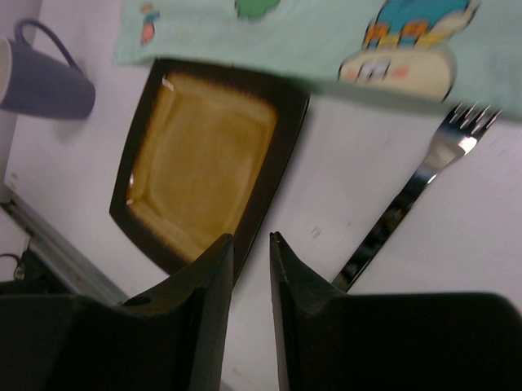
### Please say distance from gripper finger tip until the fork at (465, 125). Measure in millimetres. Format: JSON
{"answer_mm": 157}

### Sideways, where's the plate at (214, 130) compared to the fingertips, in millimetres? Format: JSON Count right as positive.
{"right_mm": -40}

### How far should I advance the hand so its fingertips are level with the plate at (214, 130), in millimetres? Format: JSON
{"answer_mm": 169}

